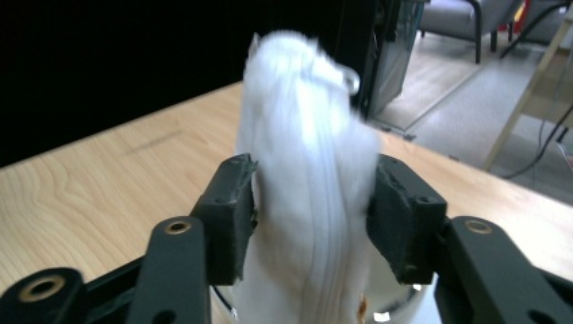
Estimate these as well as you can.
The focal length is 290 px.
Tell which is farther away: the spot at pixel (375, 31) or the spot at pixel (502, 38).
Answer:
the spot at pixel (502, 38)
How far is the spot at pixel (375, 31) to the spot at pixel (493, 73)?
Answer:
5.8ft
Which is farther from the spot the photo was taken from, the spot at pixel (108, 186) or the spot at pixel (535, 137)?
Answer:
the spot at pixel (535, 137)
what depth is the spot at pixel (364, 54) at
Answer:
4.1ft
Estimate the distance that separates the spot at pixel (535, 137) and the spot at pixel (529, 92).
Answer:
2.2ft
